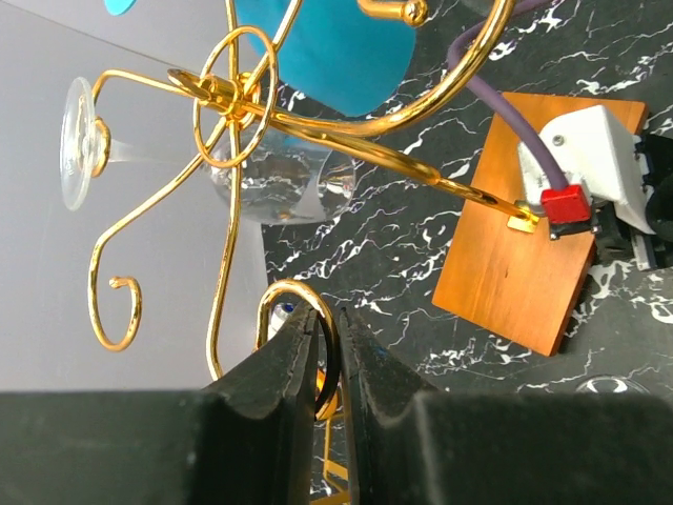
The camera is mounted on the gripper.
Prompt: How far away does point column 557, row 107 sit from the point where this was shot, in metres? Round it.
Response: Estimated at 0.40 metres.

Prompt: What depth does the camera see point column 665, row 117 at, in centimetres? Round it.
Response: 35 centimetres or so.

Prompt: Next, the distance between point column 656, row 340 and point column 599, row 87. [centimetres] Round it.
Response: I'd say 21 centimetres.

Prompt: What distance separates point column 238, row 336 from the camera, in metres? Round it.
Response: I'd say 0.67 metres.

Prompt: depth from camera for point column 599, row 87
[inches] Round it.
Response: Looks like 15 inches.

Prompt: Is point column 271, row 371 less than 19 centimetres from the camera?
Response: Yes.

